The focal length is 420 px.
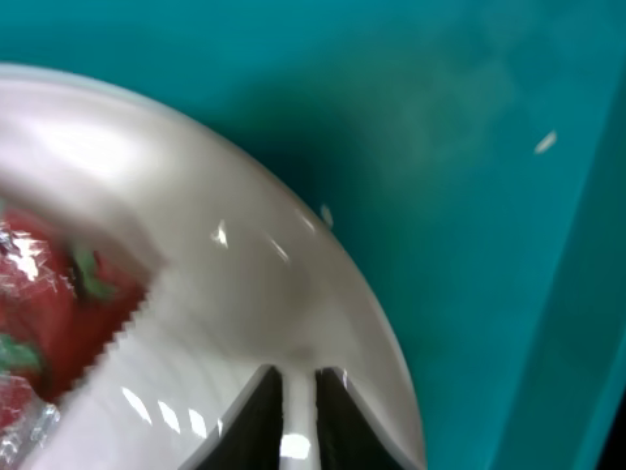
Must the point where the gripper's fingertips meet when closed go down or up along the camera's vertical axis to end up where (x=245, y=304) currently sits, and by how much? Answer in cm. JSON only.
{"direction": "up", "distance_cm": 1.9}

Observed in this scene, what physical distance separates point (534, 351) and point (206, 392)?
0.08 metres

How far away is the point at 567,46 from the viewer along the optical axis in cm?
10.0

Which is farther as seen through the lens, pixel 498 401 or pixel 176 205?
pixel 498 401

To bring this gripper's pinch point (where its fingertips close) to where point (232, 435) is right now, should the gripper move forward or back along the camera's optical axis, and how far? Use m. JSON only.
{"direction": "back", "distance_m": 0.033}

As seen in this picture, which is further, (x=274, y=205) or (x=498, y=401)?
(x=498, y=401)

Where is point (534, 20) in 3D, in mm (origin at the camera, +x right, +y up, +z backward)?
(51, 50, -99)

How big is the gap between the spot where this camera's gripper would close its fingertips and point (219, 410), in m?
0.02

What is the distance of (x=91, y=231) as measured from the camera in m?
0.09

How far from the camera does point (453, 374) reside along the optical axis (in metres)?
0.11

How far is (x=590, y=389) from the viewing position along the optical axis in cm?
10.3

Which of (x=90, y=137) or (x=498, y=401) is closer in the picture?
(x=90, y=137)

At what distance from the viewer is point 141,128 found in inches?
3.57

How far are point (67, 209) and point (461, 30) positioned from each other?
9.8 cm

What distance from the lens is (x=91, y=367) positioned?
0.10m

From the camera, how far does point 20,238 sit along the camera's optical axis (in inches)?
3.19

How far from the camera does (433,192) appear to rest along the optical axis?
0.10m

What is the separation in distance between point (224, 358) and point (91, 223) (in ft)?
0.14

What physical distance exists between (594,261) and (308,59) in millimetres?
84

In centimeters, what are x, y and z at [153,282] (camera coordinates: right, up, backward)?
(-3.7, -1.1, -9.6)

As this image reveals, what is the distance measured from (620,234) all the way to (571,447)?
53 millimetres

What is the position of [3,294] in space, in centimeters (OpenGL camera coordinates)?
(-6.1, -1.2, -8.0)

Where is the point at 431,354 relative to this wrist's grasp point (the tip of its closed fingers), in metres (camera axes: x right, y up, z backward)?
(0.034, 0.003, -0.017)

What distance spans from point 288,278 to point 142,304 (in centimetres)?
3.4

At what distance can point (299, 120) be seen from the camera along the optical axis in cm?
10.2
